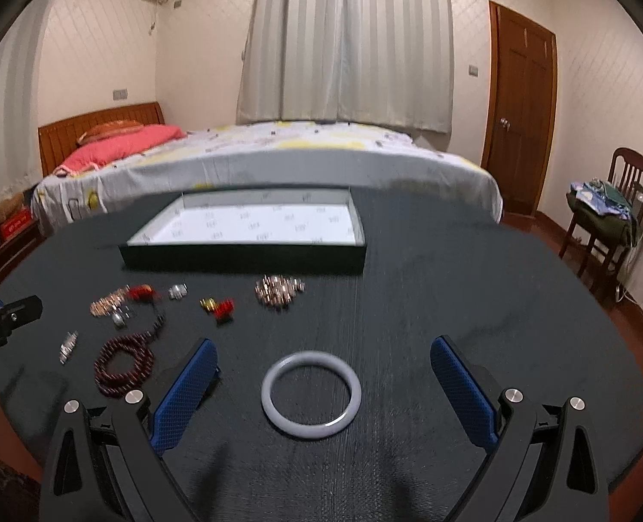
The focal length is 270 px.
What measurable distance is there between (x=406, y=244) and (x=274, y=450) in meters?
0.302

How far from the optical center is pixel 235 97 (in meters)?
1.775

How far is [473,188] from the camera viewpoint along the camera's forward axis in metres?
0.616

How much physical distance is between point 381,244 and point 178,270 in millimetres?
269

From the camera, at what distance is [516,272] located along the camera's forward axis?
0.978 feet

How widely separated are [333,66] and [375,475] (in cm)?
208.8

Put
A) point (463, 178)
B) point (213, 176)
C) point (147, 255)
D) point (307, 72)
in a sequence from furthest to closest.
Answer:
point (307, 72) > point (213, 176) > point (463, 178) > point (147, 255)

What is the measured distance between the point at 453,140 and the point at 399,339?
85.05 inches

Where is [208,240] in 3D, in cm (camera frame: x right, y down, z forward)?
(-16.3, -3.0, 35.5)

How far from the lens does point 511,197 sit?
6.445 ft

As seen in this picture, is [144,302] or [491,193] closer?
[144,302]

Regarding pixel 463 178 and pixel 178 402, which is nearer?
pixel 178 402

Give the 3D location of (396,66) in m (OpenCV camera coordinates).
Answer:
(0.539, -1.427, 1.483)

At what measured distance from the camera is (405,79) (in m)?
1.530

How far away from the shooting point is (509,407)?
0.055 m

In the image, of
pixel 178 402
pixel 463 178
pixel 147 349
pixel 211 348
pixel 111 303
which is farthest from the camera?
pixel 463 178

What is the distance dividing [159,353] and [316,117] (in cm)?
195.5

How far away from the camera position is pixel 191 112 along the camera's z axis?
1.830 meters

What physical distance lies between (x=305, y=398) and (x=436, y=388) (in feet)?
0.320

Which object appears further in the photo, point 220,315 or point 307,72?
point 307,72

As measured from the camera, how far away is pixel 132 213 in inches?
18.07

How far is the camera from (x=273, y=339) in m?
0.214

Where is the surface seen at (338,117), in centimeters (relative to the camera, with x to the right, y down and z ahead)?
(12.9, -108.7, 177.6)
